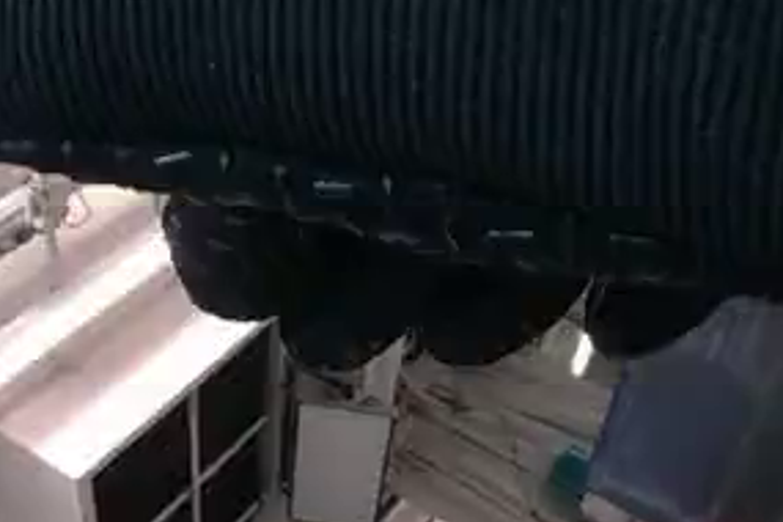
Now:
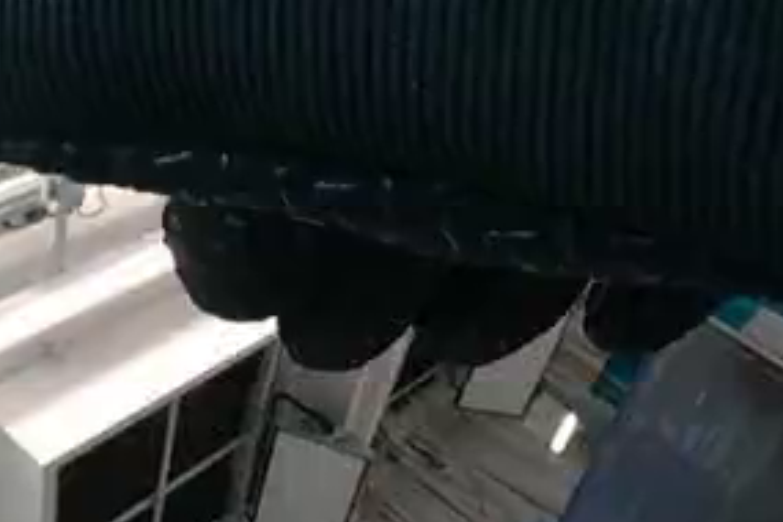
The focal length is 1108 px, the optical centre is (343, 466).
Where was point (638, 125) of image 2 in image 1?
on the gripper
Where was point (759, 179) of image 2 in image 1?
on the gripper
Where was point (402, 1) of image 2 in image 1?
on the gripper
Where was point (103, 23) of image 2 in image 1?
on the gripper
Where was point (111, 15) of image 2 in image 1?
on the gripper
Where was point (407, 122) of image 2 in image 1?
on the gripper
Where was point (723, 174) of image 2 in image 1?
on the gripper
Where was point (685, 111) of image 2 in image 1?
on the gripper
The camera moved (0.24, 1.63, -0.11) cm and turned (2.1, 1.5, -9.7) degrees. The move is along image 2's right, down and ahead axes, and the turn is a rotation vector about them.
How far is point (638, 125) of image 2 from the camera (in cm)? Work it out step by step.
Same point in image 1: it moves with the camera, so can't triangulate
Depth by eye ≈ 5.9 cm
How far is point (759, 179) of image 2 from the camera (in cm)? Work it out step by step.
Same point in image 1: it moves with the camera, so can't triangulate
Depth by eye ≈ 5.8 cm
